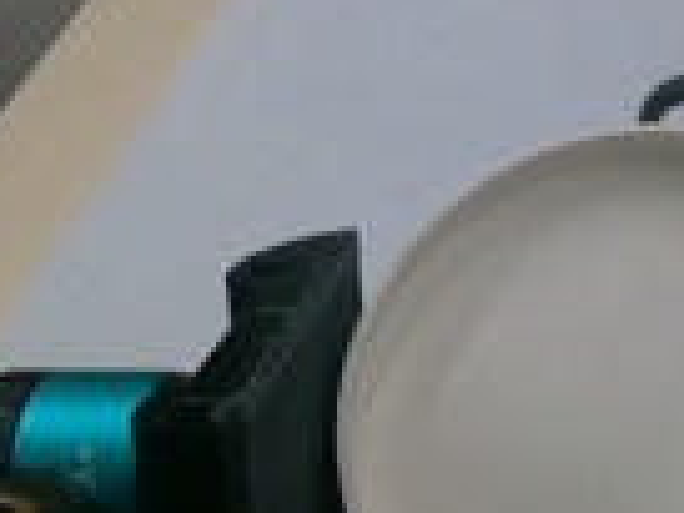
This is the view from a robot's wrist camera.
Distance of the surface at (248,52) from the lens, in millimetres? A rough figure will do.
about 459 millimeters

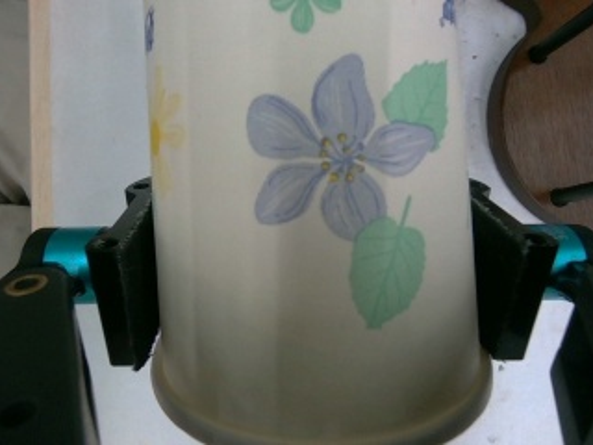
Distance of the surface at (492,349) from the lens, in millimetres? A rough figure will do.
about 79 millimeters

